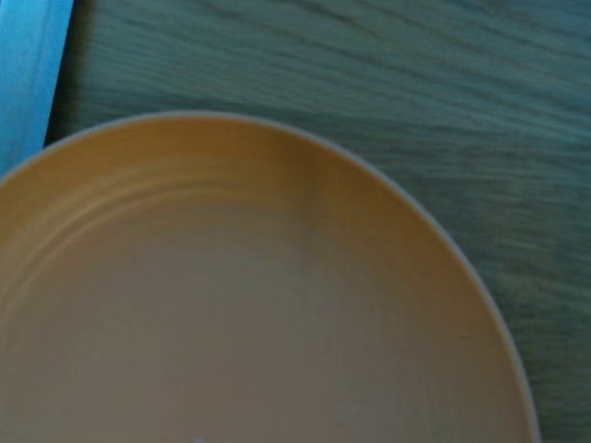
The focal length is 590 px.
Between pixel column 374, row 332 and the plate seen at column 228, row 332, what's the distance?
They're about 4.7 centimetres apart.

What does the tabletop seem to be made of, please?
It appears to be made of wood, or a wood-look material.

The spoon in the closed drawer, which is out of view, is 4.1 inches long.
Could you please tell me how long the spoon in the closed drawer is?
The spoon in the closed drawer is 4.1 inches long.

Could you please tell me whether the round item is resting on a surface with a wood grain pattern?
Yes, the surface beneath it has a wood grain pattern.

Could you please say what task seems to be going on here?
Possibly handling an orange dish

How much distance lies between pixel column 83, row 8 and pixel column 100, row 183, point to point?
Just about 7.1 centimetres.

depth from camera for the plate seen at column 228, row 332
About 19.4 centimetres.

